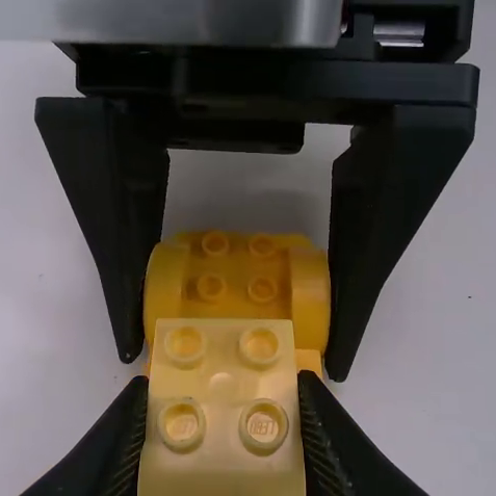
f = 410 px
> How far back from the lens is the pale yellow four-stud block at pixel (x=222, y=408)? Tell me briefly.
Maybe 92 millimeters.
